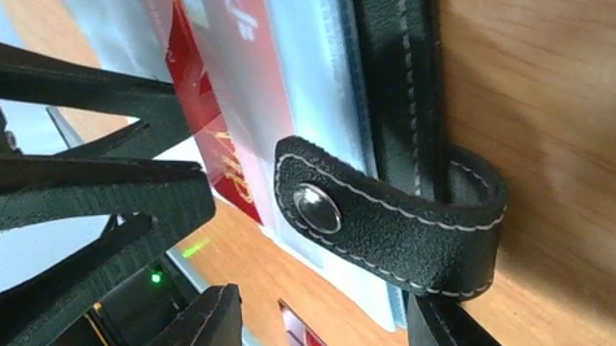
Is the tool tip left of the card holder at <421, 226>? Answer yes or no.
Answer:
Yes.
